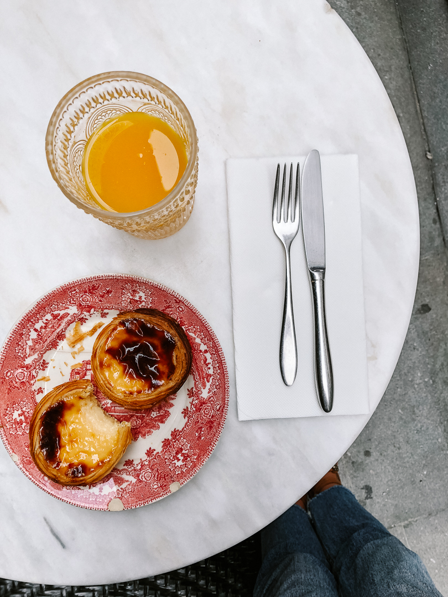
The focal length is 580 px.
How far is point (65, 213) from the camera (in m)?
0.429
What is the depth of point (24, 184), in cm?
42.7
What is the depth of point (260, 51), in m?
0.426
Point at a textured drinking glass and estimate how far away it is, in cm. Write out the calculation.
Pixel: (90, 118)
Edge pixels: (79, 83), (176, 231)
Apparent size = sqrt((176 - 79)**2 + (231 - 83)**2) = 177 px
True size ~ 11.7 cm
Distance = focal length * true size / apparent size = 580 * 11.7 / 177 = 38.3 cm
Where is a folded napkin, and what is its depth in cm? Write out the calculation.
Pixel: (269, 291)
Edge pixels: (287, 157), (301, 415)
Apparent size = sqrt((301 - 287)**2 + (415 - 157)**2) = 258 px
True size ~ 18.8 cm
Distance = focal length * true size / apparent size = 580 * 18.8 / 258 = 42.3 cm
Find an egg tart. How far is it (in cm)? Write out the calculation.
Pixel: (76, 435)
Edge pixels: (53, 389), (97, 480)
Apparent size = sqrt((97 - 53)**2 + (480 - 389)**2) = 101 px
True size ~ 7.0 cm
Distance = focal length * true size / apparent size = 580 * 7.0 / 101 = 40.2 cm
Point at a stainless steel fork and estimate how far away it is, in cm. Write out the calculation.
Pixel: (286, 237)
Edge pixels: (285, 165), (288, 383)
Apparent size = sqrt((288 - 285)**2 + (383 - 165)**2) = 218 px
True size ~ 15.8 cm
Distance = focal length * true size / apparent size = 580 * 15.8 / 218 = 42.0 cm
